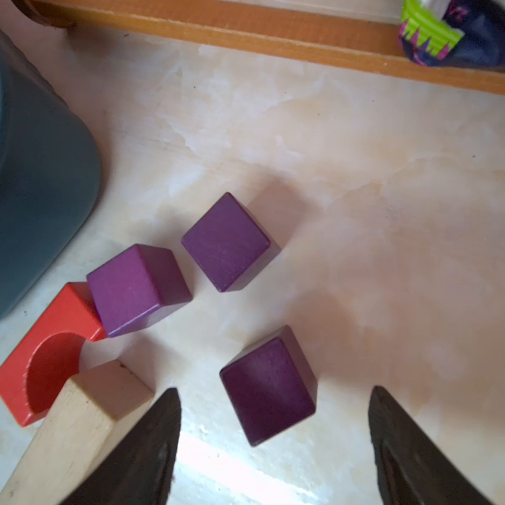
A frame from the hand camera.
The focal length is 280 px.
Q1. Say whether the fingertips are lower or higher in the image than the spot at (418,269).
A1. Lower

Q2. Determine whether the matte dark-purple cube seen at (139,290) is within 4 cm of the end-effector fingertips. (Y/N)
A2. N

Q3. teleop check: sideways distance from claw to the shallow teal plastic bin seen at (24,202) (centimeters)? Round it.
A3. 10 cm to the left

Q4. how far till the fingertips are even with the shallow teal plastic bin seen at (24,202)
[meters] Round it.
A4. Roughly 0.05 m

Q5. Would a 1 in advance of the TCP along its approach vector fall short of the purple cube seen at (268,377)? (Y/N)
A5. N

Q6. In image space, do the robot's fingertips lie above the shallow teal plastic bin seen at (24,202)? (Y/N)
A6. N

